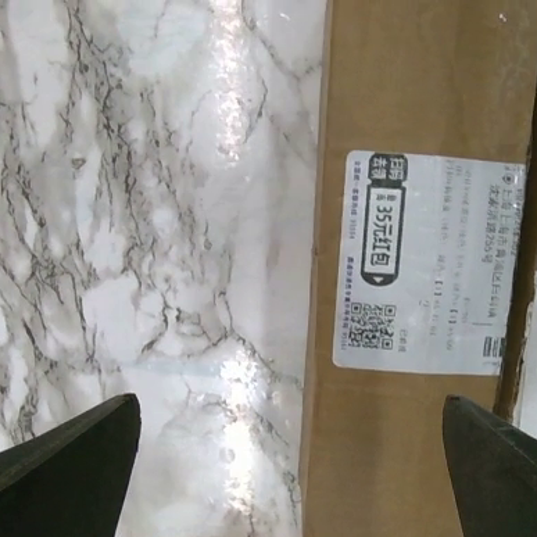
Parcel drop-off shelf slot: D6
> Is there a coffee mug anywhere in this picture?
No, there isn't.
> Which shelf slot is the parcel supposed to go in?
The parcel should go in slot D6.
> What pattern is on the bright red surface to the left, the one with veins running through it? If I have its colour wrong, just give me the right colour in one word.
White
> Give your best guess for how wide the white label at x=430, y=261 is.
0.063 meters
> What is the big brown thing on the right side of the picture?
A cardboard box
> depth from camera for the white label at x=430, y=261
0.192 meters
